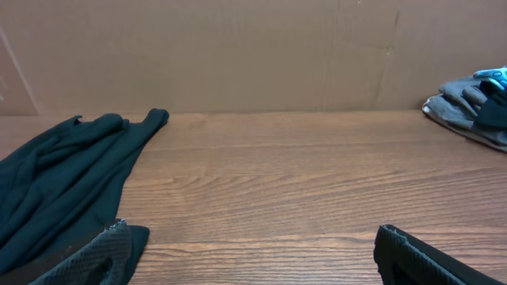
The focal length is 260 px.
- lateral correction for the black garment at (x=64, y=174): left
- end effector to the black garment at (x=64, y=174) axial (mm): 247
